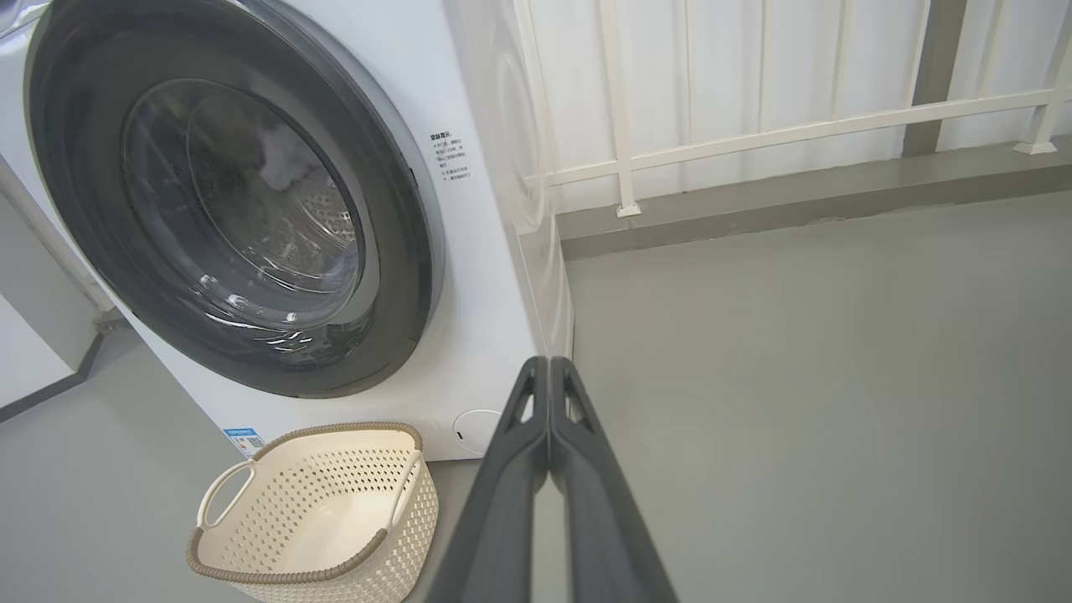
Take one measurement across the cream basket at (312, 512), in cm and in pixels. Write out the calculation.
Real span ~ 30.6 cm
Edges: (198, 512), (437, 512)
Span in the image = 437 - 198 = 239 px
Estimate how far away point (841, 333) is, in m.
0.683
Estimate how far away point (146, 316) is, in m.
0.503
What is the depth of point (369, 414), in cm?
59.7
